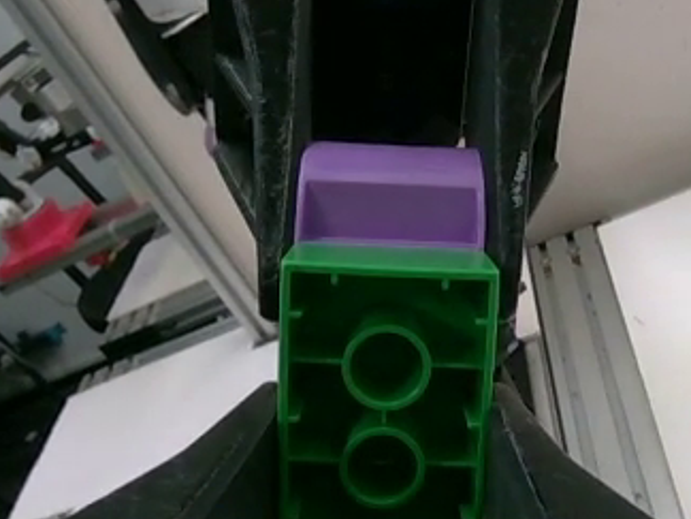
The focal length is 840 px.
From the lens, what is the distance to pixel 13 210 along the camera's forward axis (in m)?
1.475

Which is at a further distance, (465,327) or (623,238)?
(623,238)

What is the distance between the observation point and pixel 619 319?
679 millimetres

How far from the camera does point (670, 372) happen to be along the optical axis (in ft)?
1.981

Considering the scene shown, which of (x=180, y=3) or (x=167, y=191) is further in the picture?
(x=167, y=191)

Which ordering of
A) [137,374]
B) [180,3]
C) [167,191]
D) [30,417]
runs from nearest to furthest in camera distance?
[180,3] → [167,191] → [137,374] → [30,417]

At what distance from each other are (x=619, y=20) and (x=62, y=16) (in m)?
0.491

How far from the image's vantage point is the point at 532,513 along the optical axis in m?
0.087

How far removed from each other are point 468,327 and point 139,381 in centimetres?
92.8

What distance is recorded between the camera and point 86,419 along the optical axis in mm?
994

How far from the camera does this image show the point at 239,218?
865 mm

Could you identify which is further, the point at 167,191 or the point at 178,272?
the point at 178,272

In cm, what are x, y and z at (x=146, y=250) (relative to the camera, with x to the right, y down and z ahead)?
(-30.8, -1.2, 133.8)

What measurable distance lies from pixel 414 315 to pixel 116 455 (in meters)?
0.834

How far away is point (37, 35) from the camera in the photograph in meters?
0.750

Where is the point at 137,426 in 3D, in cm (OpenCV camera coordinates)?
(-22.4, 18.1, 92.3)

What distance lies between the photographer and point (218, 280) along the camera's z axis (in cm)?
89.3

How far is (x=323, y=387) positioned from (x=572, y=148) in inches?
28.82

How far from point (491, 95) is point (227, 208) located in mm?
706

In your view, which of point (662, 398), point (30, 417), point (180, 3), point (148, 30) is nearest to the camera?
point (180, 3)

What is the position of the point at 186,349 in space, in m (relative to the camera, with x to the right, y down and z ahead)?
(-0.185, 0.106, 1.000)

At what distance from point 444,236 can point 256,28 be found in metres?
0.061

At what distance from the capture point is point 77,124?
1.077 meters
